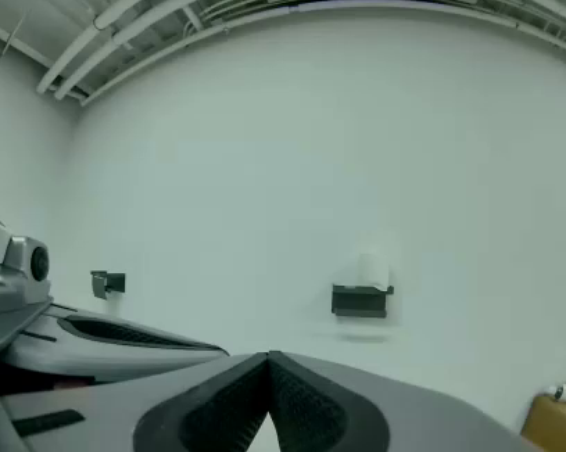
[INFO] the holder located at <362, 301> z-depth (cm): 61.6
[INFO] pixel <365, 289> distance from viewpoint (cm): 54.7
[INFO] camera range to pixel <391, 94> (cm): 76.8
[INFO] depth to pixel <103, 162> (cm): 112.0
